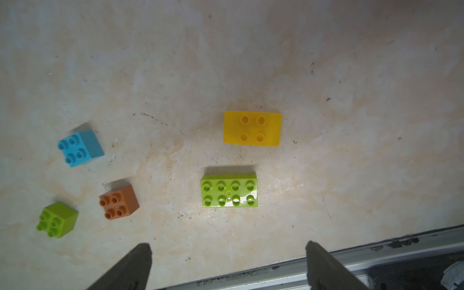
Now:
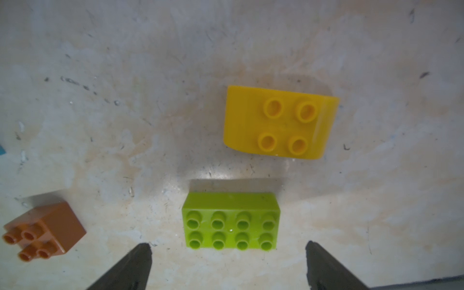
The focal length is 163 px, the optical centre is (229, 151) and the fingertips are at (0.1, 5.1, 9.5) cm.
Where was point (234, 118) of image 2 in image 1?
[226, 126]
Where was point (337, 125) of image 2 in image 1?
[286, 129]
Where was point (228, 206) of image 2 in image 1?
[226, 178]
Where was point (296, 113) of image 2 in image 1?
[256, 121]
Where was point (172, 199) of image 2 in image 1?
[194, 180]
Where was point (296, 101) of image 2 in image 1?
[255, 115]
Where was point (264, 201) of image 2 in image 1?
[248, 176]
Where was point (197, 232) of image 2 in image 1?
[209, 196]
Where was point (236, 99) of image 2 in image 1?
[227, 117]
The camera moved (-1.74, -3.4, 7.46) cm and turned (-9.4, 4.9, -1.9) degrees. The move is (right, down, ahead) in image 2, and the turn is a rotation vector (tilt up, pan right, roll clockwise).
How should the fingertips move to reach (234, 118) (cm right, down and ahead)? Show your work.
Same point in image 1: (226, 126)
Lens distortion: small, but non-square pixels can throw off triangulation
Depth by eye ≈ 8.4 cm
Right of the camera = (x - centre x) · depth / focal length = (234 - 229) · 8.4 / 163 = 0.3 cm
Down from the camera = (y - centre y) · depth / focal length = (118 - 151) · 8.4 / 163 = -1.7 cm
Offset = (right, down, depth) - fingertips = (0.3, -1.7, 8.4) - (0.1, 5.1, 9.5) = (0.2, -6.8, -1.1) cm
Between the fingers? no
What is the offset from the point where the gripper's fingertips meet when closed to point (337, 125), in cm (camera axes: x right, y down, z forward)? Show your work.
Same point in image 1: (286, 129)
Lens distortion: small
Corrected for the turn = (286, 129) rotated by (9.4, -4.9, 1.9) degrees = (274, 104)
Shift in x = 274 - 337 = -63 px
Pixels from centre = 274 - 229 = 45 px
Depth = (focal length · move right - pixels from centre · move ahead) / shift = (163 · (-1.74) - 45 · 7.46) / (-63) = (-283.62 - 335.7) / (-63) = -619.32 / (-63) = 9.8 cm
Right of the camera = (x - centre x) · depth / focal length = (337 - 229) · 9.8 / 163 = 6.5 cm
Down from the camera = (y - centre y) · depth / focal length = (125 - 151) · 9.8 / 163 = -1.6 cm
Offset = (right, down, depth) - fingertips = (6.5, -1.6, 9.8) - (0.1, 5.1, 9.5) = (6.4, -6.7, 0.3) cm
Between the fingers? no
